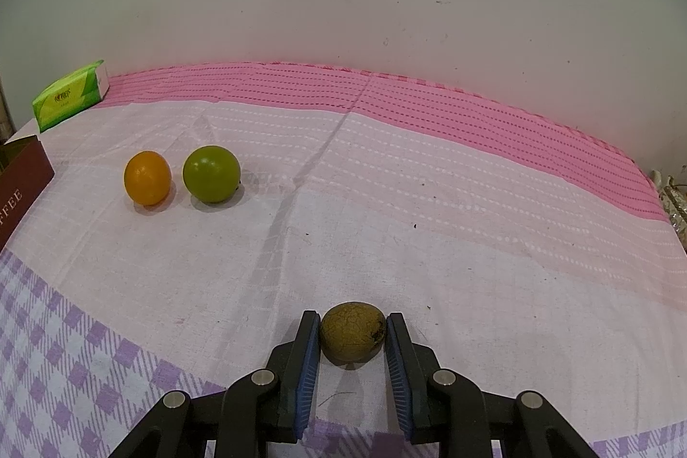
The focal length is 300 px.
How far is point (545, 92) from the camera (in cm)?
31.7
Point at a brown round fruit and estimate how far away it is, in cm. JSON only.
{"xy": [352, 332], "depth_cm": 11.0}
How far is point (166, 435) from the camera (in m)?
0.049
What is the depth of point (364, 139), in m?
0.233
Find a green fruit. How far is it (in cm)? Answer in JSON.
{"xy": [211, 174], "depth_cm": 15.4}
